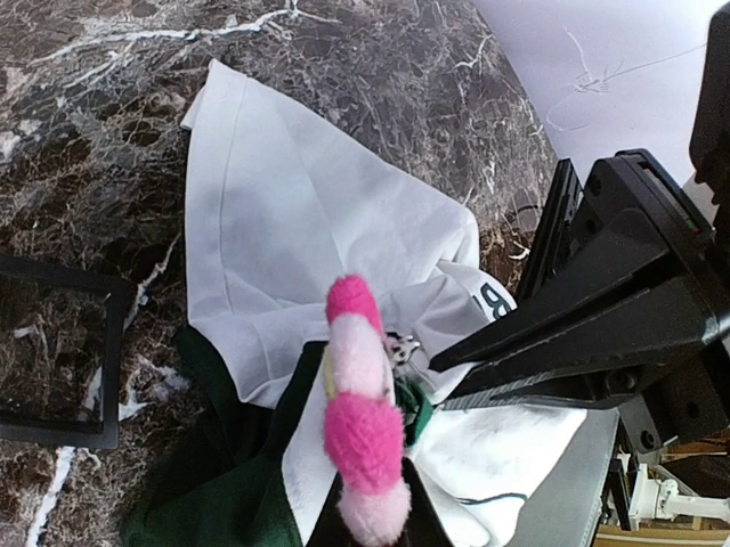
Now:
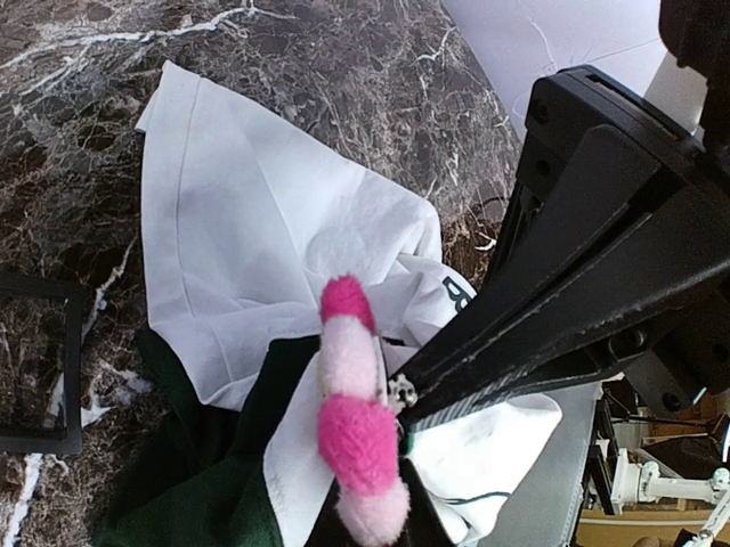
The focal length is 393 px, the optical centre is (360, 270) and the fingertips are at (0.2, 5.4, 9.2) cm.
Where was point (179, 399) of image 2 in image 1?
[219, 396]
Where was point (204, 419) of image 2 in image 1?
[243, 417]
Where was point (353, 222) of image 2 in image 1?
[394, 227]
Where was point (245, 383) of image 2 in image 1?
[282, 382]
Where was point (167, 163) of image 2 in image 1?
[212, 161]
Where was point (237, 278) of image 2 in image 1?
[278, 278]
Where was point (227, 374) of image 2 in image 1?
[267, 373]
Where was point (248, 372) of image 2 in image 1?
[286, 371]
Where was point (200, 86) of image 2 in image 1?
[247, 85]
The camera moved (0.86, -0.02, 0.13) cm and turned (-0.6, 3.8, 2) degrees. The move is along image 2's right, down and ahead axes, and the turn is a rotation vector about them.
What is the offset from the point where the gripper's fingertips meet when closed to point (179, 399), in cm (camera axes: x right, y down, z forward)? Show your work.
Same point in image 1: (219, 396)
Lens distortion: too large to triangulate
Estimated depth ≈ 14.0 cm
Right of the camera ≈ -7.2 cm
Down from the camera ≈ 5.1 cm
From the fingertips = (right, down, depth) - fingertips = (-7.2, 5.1, 14.0) - (0.2, 5.4, 9.2) = (-7.4, -0.3, 4.8) cm
Between the fingers? no
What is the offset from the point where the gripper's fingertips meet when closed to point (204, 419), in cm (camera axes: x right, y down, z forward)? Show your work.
Same point in image 1: (243, 417)
Lens distortion: too large to triangulate
Estimated depth ≈ 14.5 cm
Right of the camera ≈ -6.4 cm
Down from the camera ≈ 6.1 cm
From the fingertips = (right, down, depth) - fingertips = (-6.4, 6.1, 14.5) - (0.2, 5.4, 9.2) = (-6.6, 0.7, 5.3) cm
Between the fingers? no
